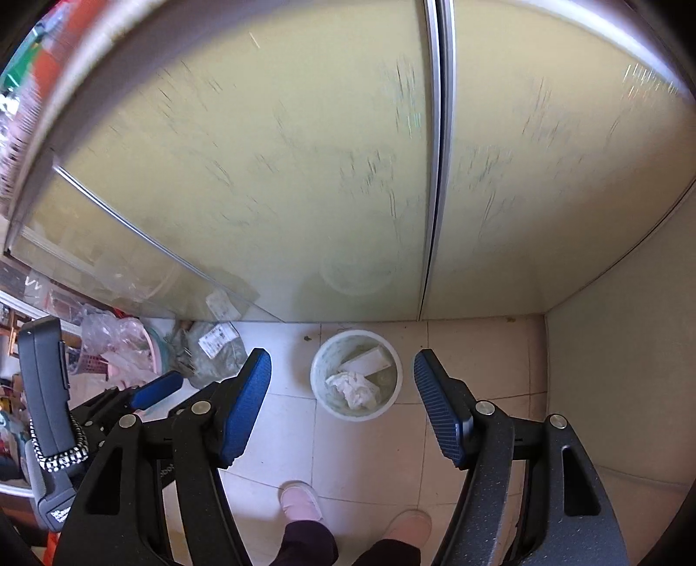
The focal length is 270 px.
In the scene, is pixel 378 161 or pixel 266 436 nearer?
pixel 378 161

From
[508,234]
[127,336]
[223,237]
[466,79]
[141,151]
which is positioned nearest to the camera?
[466,79]

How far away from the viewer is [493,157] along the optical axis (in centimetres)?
13.3

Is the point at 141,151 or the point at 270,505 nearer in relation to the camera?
the point at 141,151

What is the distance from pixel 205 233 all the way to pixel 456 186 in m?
0.231

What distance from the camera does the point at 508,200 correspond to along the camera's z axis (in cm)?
16.8

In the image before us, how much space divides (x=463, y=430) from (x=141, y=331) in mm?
929

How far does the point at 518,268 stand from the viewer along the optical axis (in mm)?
280

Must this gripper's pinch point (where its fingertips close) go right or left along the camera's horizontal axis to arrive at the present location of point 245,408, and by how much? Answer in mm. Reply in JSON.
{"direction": "left", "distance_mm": 33}

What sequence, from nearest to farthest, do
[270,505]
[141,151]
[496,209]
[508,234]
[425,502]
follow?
[141,151] < [496,209] < [508,234] < [425,502] < [270,505]

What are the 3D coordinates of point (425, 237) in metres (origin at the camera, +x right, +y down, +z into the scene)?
(0.080, -0.047, 0.238)

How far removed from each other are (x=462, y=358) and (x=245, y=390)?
59.7cm

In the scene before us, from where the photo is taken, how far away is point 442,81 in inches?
3.64

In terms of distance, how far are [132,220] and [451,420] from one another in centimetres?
30.5

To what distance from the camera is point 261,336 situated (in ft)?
2.445

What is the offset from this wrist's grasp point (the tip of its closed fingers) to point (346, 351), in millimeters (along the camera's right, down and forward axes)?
(12, 97, 428)

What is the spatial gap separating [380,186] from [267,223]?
0.348 ft

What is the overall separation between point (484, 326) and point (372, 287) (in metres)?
0.370

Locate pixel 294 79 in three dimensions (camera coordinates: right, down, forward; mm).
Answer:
(-22, -100, 98)

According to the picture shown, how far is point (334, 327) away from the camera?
2.300ft

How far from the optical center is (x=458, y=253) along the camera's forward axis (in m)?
0.258

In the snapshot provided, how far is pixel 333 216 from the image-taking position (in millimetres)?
215

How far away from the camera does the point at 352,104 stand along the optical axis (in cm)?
11.3

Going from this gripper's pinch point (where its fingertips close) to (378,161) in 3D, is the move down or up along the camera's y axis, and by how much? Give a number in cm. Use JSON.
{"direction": "up", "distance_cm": 11.5}

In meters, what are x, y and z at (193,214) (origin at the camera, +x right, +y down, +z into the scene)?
(-0.133, -0.066, 0.211)

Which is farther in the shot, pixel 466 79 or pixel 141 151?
pixel 141 151

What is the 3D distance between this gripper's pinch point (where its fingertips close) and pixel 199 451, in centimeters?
8.6
